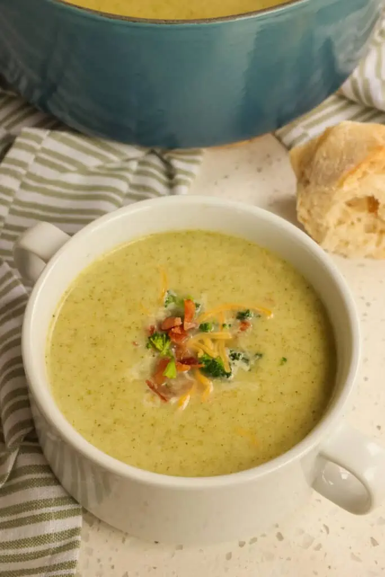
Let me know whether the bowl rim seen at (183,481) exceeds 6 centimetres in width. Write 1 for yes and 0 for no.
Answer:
1
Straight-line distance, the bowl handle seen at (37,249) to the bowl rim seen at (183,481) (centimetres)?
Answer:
About 11.8 centimetres
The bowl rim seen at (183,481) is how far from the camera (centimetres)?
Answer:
About 35.9 centimetres
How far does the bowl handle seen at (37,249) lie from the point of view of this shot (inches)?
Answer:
About 16.7 inches
